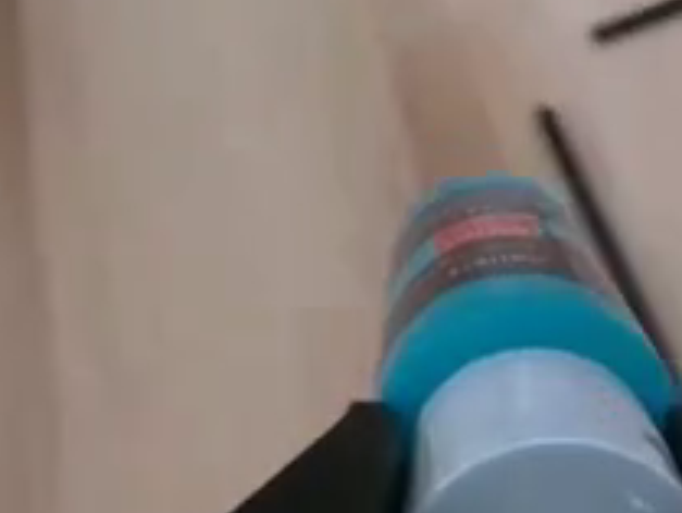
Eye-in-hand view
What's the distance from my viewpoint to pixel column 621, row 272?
roughly 25.5 cm
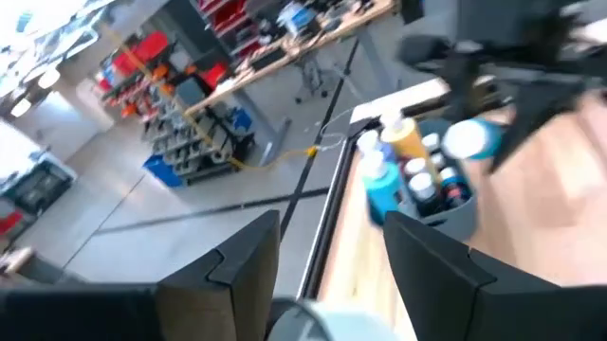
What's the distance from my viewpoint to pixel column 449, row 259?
roughly 6.8 cm
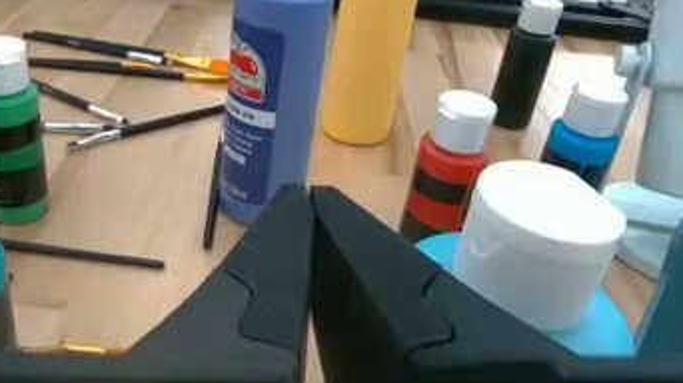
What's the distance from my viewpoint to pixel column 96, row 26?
roughly 57.9 cm
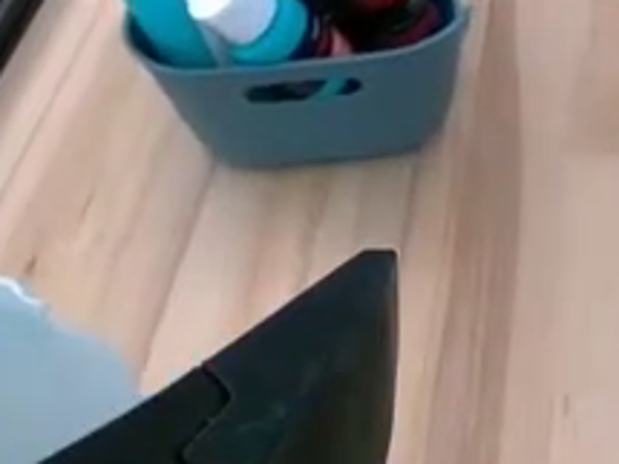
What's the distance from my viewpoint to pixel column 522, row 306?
roughly 38.0 cm
